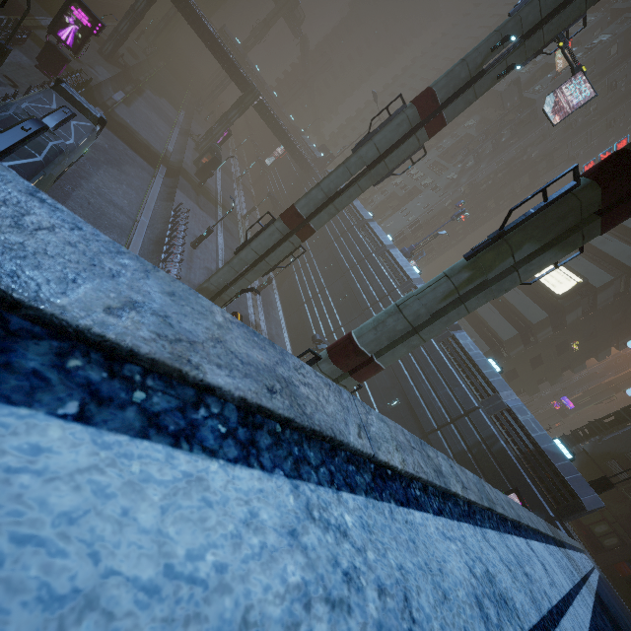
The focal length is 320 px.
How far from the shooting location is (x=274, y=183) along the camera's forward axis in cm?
5712

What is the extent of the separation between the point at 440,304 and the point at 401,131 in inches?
449

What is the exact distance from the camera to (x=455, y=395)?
20219mm

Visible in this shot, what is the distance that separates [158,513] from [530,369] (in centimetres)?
4487

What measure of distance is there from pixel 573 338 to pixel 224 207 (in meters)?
43.8

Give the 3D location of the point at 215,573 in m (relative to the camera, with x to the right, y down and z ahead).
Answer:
(-0.15, 0.39, 0.47)

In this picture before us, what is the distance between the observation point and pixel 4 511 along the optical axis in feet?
1.12

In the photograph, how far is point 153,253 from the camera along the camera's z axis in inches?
918

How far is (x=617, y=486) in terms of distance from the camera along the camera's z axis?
21.7 meters

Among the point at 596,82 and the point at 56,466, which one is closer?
the point at 56,466

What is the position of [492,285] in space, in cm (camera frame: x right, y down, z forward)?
(568, -97, 1012)

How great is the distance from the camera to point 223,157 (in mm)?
57625

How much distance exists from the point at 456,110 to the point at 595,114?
51.6 m

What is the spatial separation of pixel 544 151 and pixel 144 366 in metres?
67.6

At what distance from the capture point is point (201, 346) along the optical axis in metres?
0.72

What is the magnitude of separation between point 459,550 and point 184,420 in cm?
146

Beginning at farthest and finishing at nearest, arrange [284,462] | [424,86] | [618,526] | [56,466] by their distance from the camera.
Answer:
[424,86]
[618,526]
[284,462]
[56,466]

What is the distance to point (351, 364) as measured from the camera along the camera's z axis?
11141 millimetres

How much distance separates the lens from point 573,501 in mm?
14977

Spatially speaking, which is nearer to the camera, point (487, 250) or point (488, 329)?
point (487, 250)

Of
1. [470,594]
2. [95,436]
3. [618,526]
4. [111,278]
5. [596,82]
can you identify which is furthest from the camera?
[596,82]

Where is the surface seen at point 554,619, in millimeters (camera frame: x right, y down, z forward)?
(1533, 1951, 2023)

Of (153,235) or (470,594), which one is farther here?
(153,235)
